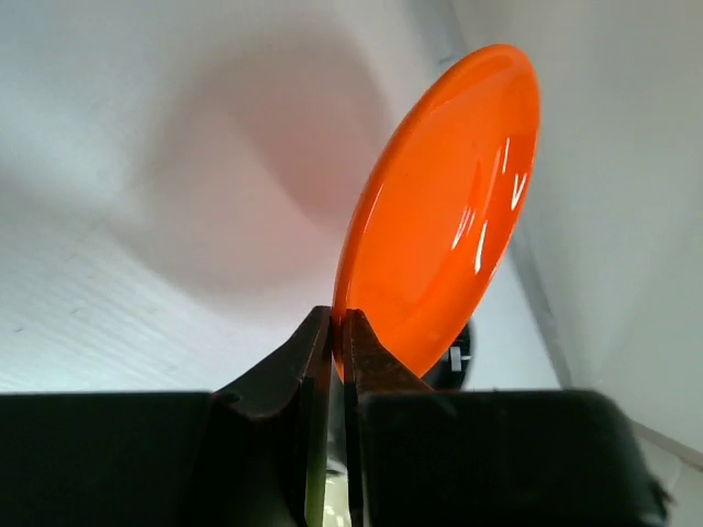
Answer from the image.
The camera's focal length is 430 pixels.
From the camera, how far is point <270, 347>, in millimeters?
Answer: That's 244 mm.
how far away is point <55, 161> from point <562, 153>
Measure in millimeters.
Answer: Just about 341 mm.
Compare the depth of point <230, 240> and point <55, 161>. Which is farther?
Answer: Point <230, 240> is further.
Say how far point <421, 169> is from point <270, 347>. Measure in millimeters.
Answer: Around 136 mm, point to point.
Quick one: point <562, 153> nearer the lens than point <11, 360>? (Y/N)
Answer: N
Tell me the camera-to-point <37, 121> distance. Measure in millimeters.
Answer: Depth: 146 mm.
